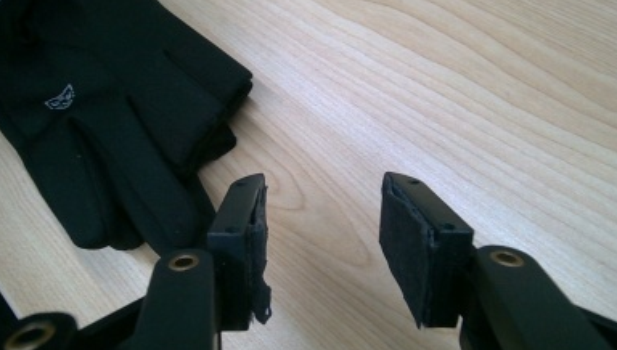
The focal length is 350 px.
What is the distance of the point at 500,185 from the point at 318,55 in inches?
4.18

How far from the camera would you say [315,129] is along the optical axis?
0.548 ft

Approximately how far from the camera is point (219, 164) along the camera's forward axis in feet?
0.536

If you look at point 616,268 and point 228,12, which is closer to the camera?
point 616,268

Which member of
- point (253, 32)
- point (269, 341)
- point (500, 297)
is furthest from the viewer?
point (253, 32)

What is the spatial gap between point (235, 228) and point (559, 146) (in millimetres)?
152

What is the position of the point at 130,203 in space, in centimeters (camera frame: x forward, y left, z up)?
(14.4, 7.5, -1.2)

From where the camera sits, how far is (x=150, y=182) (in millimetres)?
145

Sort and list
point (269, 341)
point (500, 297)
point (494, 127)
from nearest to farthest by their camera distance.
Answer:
point (500, 297) < point (269, 341) < point (494, 127)

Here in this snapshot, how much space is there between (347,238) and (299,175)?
0.035m

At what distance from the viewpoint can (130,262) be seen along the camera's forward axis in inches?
5.87

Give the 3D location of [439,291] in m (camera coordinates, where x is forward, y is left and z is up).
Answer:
(0.073, -0.027, -0.024)

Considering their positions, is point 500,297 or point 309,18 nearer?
point 500,297

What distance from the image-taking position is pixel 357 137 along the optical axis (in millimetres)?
164

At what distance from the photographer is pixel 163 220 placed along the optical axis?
14.0 centimetres

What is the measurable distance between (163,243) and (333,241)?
7.0 centimetres

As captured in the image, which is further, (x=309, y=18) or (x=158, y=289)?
(x=309, y=18)

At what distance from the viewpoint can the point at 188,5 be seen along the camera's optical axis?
0.202 meters

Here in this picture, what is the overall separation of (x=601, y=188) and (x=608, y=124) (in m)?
0.032

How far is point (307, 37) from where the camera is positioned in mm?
187

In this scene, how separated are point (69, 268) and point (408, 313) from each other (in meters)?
0.146

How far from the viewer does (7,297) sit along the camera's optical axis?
5.78 inches

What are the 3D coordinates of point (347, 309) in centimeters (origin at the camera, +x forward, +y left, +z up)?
(13.7, -1.5, -5.3)
